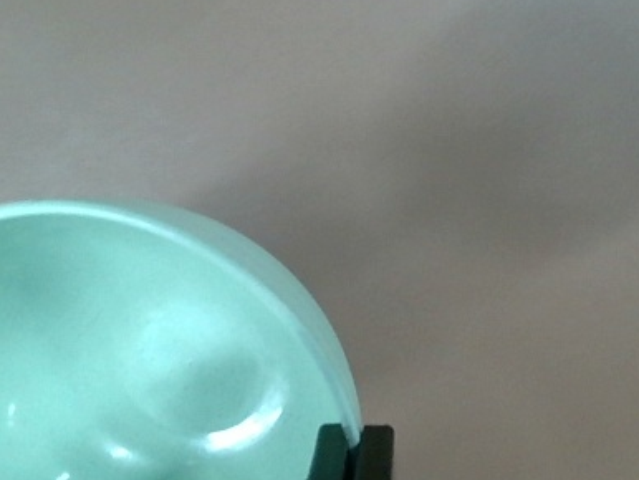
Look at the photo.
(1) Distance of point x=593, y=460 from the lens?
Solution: Maybe 0.384m.
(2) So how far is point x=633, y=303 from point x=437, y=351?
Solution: Looks like 0.116m.
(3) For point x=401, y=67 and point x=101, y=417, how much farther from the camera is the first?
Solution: Approximately 0.122m.
